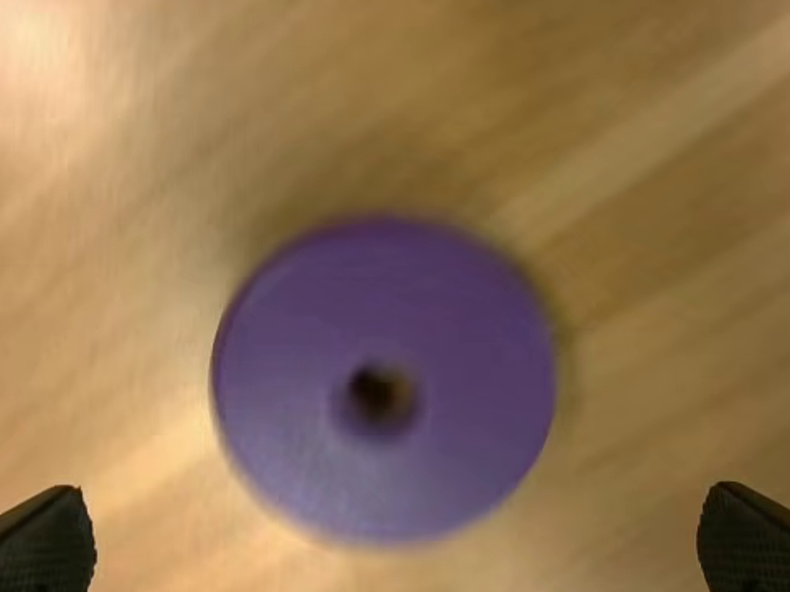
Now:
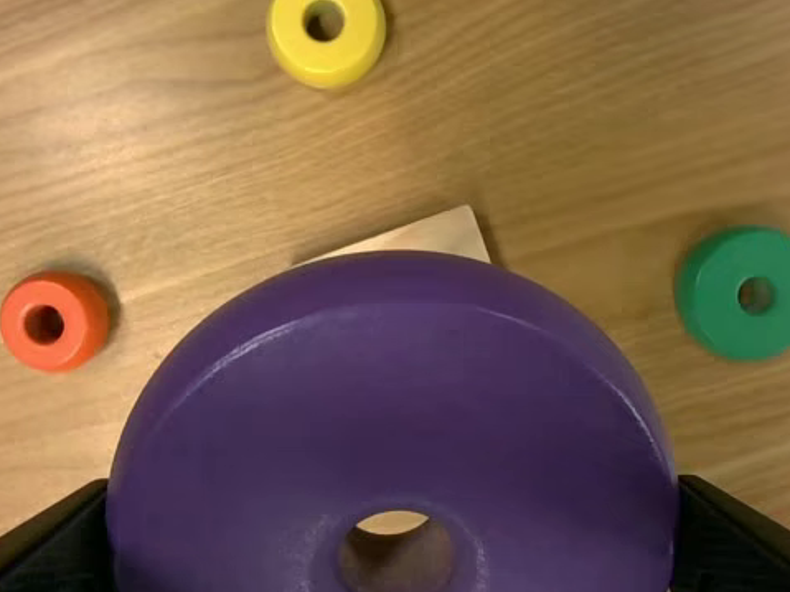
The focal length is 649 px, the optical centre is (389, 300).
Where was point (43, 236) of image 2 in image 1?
out of view
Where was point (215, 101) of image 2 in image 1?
out of view
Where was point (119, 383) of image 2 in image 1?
out of view
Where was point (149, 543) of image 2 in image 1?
moved
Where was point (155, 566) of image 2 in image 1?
moved
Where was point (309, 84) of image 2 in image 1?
out of view
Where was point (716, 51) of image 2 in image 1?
out of view
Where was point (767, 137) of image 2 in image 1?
out of view
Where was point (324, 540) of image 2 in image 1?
moved
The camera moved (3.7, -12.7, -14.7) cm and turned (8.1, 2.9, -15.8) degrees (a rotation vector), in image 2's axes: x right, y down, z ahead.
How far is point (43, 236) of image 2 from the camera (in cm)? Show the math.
In image 1: out of view, so can't triangulate
Depth by eye ≈ 28.4 cm
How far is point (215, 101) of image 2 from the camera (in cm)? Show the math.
In image 1: out of view, so can't triangulate
Depth by eye ≈ 27.9 cm
